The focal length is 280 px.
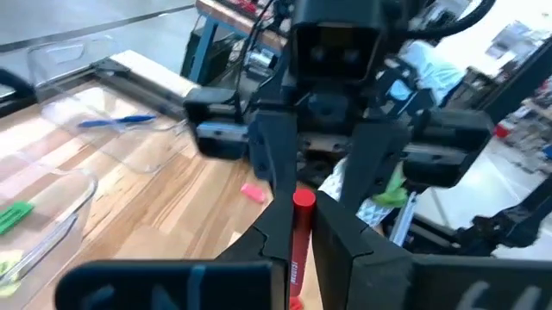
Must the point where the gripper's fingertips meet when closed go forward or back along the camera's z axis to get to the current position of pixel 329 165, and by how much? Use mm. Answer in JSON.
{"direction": "forward", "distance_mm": 91}

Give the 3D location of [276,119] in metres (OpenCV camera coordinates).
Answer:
(-0.001, -0.026, 0.189)

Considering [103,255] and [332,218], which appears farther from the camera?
[103,255]

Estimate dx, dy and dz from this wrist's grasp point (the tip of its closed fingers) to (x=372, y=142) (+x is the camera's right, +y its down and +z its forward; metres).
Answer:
(0.049, -0.028, 0.067)

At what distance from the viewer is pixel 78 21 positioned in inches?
95.31

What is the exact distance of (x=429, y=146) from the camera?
179mm

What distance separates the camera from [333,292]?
0.259 ft

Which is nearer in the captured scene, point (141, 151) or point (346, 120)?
point (346, 120)

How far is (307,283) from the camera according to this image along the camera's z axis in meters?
0.455

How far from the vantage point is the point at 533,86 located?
17.12 inches

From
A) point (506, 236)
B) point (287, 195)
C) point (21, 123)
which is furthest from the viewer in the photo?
point (506, 236)

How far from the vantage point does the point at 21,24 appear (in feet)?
6.727

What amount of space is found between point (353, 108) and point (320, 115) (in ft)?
0.074

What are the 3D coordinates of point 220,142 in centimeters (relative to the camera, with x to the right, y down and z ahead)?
(-4.7, -1.2, 22.8)

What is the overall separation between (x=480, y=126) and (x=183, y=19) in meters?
4.028

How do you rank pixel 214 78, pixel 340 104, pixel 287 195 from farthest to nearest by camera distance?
1. pixel 214 78
2. pixel 340 104
3. pixel 287 195

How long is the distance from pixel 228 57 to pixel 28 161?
207.5 cm

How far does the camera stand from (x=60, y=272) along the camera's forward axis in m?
0.325

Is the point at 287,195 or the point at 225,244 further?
the point at 225,244

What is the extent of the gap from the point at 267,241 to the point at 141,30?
3328 millimetres

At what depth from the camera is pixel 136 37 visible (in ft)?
8.668

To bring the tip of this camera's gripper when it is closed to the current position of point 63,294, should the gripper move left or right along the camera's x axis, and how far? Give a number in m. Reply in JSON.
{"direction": "left", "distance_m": 0.037}

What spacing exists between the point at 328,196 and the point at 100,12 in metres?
3.493

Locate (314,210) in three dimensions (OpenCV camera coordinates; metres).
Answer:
(0.012, 0.018, 0.095)

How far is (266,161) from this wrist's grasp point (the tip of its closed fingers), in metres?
0.083

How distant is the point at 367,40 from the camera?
0.145 metres

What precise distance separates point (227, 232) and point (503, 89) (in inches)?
20.10
